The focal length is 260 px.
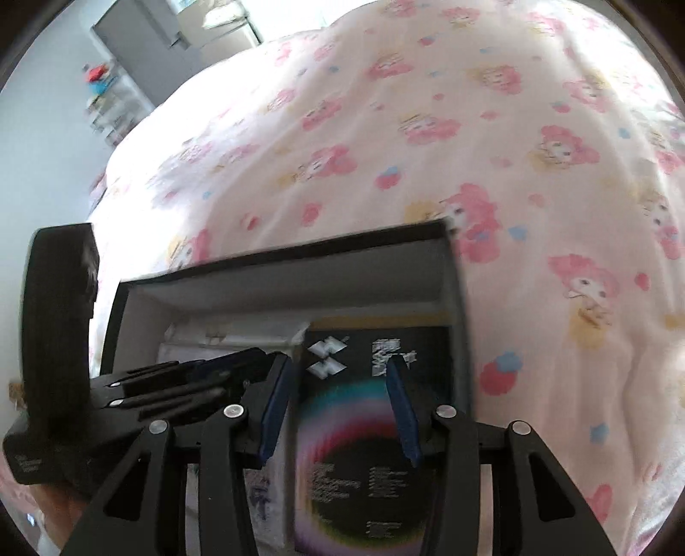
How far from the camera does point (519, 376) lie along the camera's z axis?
0.152 metres

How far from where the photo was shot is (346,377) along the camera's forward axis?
0.555 feet

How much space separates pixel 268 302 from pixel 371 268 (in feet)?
0.315

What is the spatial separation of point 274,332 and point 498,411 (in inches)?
7.28

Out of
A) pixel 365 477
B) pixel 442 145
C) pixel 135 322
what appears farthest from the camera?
pixel 442 145

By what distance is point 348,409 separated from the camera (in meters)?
0.161

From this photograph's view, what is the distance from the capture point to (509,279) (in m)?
0.184

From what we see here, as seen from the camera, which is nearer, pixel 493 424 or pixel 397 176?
pixel 493 424

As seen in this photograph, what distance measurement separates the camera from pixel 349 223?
0.264 metres

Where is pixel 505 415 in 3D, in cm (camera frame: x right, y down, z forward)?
(11.8, 8.7, 14.5)

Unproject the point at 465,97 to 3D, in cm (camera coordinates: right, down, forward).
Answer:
(19.5, -30.2, 28.9)

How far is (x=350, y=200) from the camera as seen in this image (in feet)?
0.901

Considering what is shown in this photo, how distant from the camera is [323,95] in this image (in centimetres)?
38.5

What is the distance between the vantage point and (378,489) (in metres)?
0.134

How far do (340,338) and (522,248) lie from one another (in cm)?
17.8

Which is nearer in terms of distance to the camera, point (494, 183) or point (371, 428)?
point (371, 428)

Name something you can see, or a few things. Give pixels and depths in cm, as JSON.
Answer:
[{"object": "dark screen-protector pack", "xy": [368, 428], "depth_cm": 15.2}, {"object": "black box", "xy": [458, 300], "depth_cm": 11.1}]
